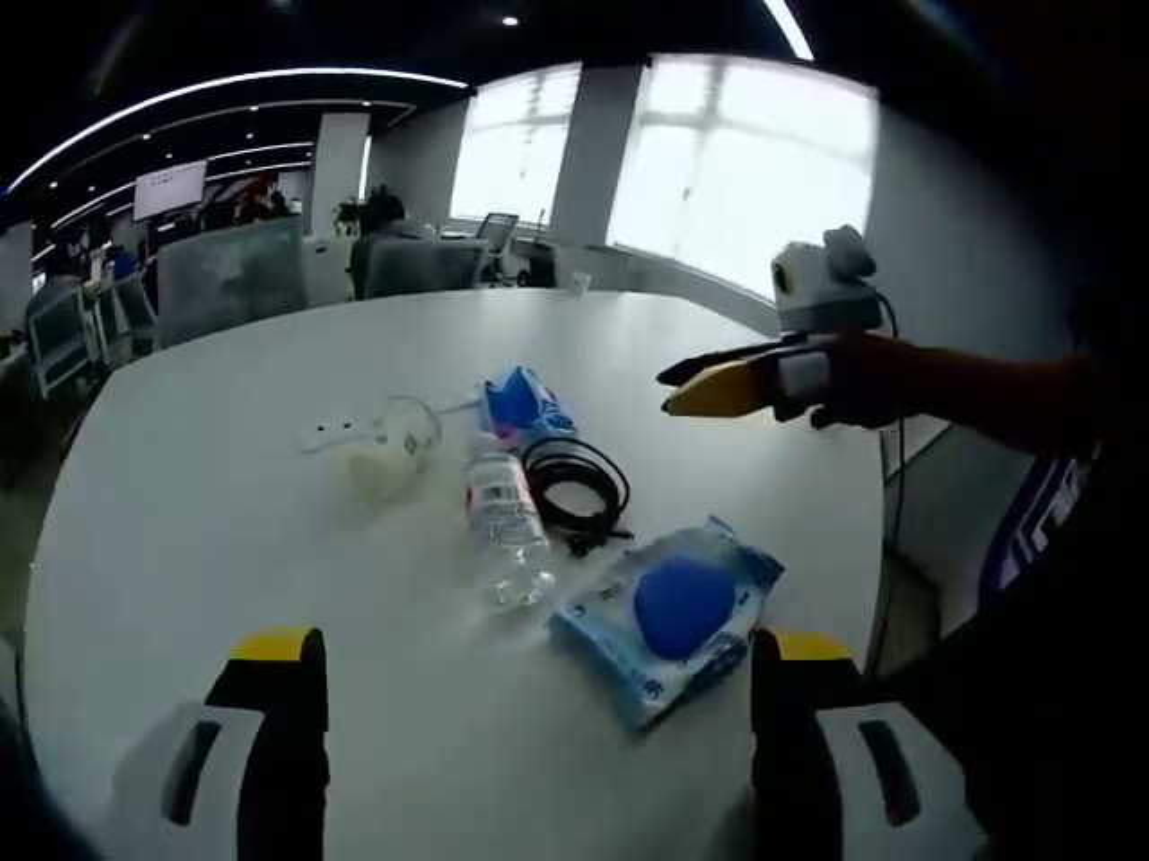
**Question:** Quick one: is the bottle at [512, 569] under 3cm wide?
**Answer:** no

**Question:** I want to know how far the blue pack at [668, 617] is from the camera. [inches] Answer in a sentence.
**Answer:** The blue pack at [668, 617] has a depth from the camera of 11in.

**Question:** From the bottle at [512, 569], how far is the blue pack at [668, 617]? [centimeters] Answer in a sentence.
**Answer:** The actual distance between the bottle at [512, 569] and the blue pack at [668, 617] is close to 13cm.

